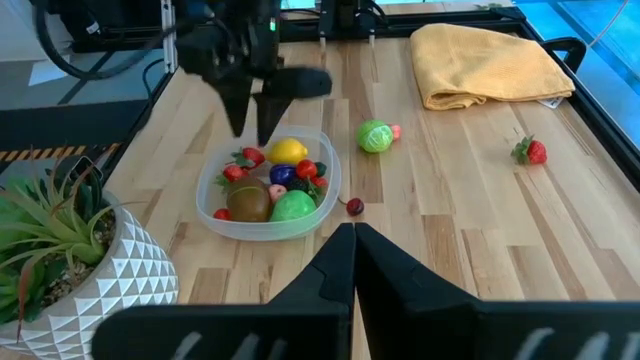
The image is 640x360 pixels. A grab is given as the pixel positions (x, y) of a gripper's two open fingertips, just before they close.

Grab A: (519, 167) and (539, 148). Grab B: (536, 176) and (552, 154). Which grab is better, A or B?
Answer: A

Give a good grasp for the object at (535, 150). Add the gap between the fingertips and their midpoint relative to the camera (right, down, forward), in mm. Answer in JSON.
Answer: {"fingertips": [[520, 139], [534, 172]], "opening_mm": 65, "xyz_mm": [276, -35, 444]}

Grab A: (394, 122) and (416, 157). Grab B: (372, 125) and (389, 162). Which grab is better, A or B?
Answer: B

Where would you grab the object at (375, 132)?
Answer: [[354, 130], [399, 152]]

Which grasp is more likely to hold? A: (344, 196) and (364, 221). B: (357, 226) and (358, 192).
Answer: B

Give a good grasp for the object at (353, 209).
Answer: [[349, 197], [360, 220]]

